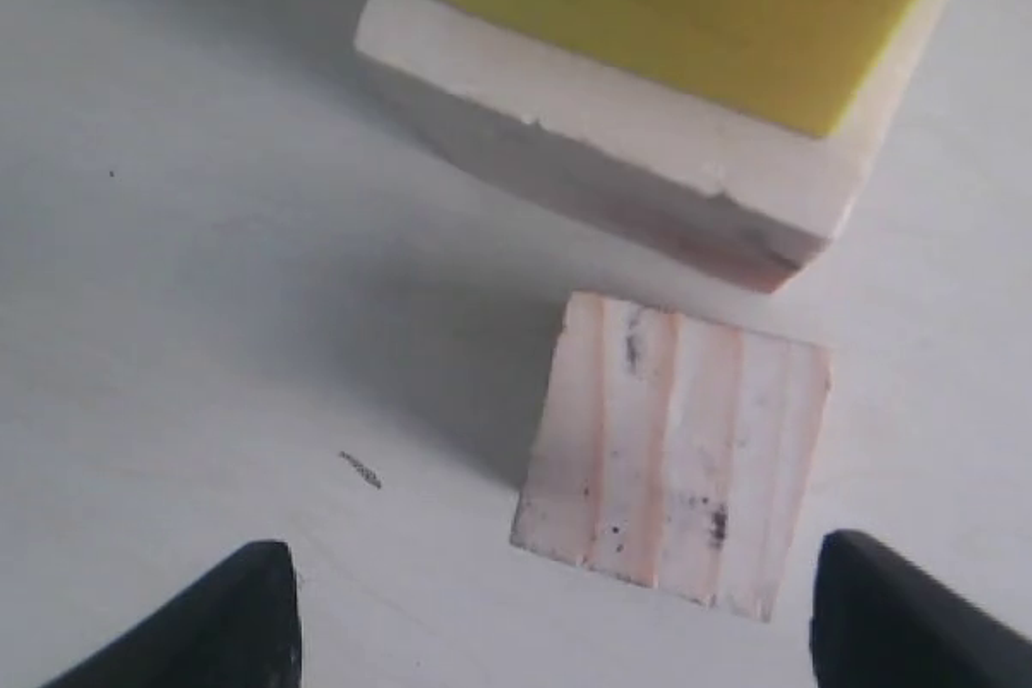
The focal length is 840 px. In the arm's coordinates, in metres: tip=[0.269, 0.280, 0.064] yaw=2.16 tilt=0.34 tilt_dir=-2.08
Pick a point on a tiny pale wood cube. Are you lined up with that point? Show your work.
Tiny pale wood cube: pixel (676, 438)
Where the gripper would land: (582, 536)
Gap right in the image ≈ 0.016 m
Gap up in the image ≈ 0.018 m
Image right, in the arm's axes = (cos(yaw), sin(yaw)) = (cos(2.16), sin(2.16)) = (-0.556, 0.831)
Image up, in the arm's axes = (-sin(yaw), cos(yaw)) = (-0.831, -0.556)
Move = gap right × image right + gap up × image up = 0.016 × (-0.556, 0.831) + 0.018 × (-0.831, -0.556) = (-0.024, 0.003) m
New position = tip + move = (0.269, 0.280) + (-0.024, 0.003) = (0.245, 0.283) m
Length of the move = √((-0.024)² + 0.003²) = 0.024 m
Lined up (within 0.02 m)? 0.024 ≥ 0.02, so no
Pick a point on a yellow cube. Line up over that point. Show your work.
Yellow cube: pixel (782, 54)
Where the gripper would land: (582, 536)
Gap right in the image ≈ 0.027 m
Gap up in the image ≈ 0.071 m
Image right, in the arm's axes = (cos(yaw), sin(yaw)) = (cos(2.16), sin(2.16)) = (-0.556, 0.831)
Image up, in the arm's axes = (-sin(yaw), cos(yaw)) = (-0.831, -0.556)
Move = gap right × image right + gap up × image up = 0.027 × (-0.556, 0.831) + 0.071 × (-0.831, -0.556) = (-0.074, -0.017) m
New position = tip + move = (0.269, 0.280) + (-0.074, -0.017) = (0.195, 0.263) m
Length of the move = √((-0.074)² + (-0.017)²) = 0.076 m
Lined up before moving (within 0.02 m)? 0.076 ≥ 0.02, so no
